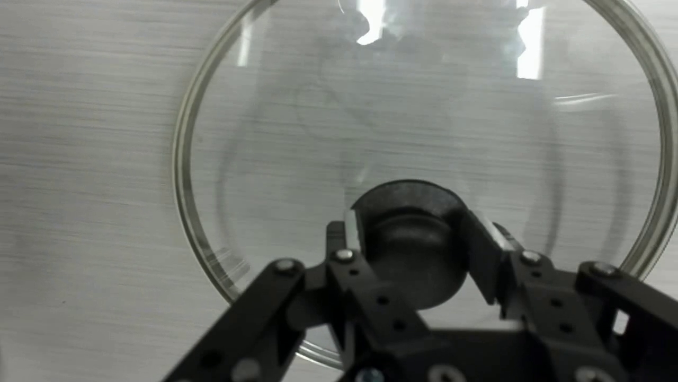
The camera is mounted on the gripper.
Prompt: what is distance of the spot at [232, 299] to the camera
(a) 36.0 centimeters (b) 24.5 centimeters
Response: b

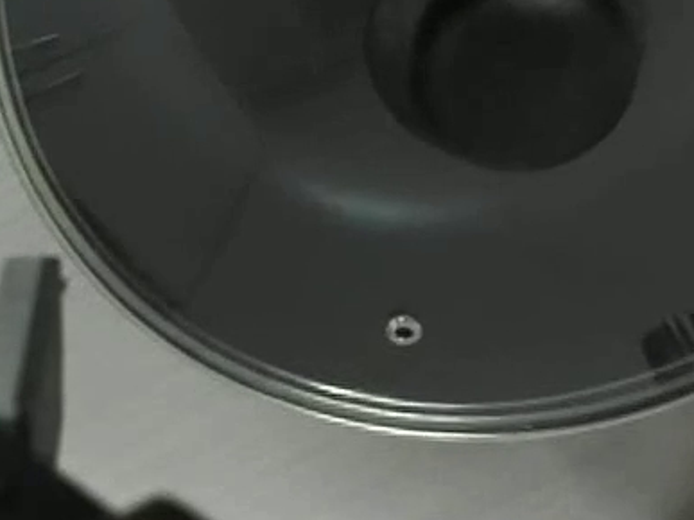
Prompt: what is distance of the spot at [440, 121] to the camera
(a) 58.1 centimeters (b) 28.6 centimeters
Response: b

